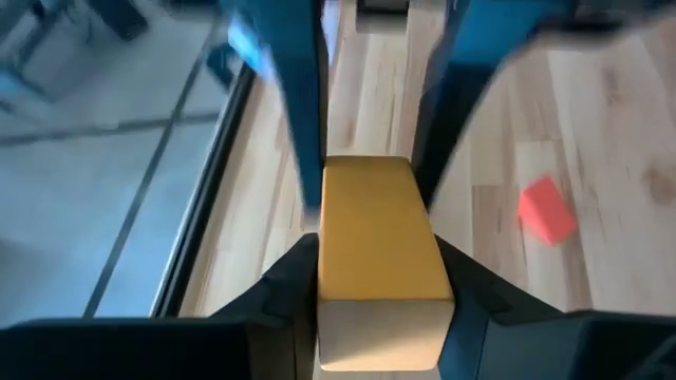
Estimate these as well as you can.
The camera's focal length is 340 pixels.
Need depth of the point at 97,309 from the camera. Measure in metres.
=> 1.60 m
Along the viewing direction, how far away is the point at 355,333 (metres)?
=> 0.08 m
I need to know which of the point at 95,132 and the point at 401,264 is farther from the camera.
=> the point at 95,132
